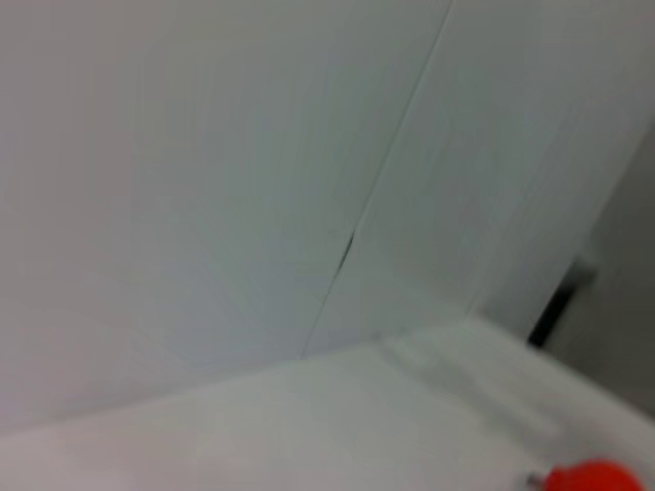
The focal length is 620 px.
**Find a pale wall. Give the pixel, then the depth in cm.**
(205, 184), 44.7 centimetres

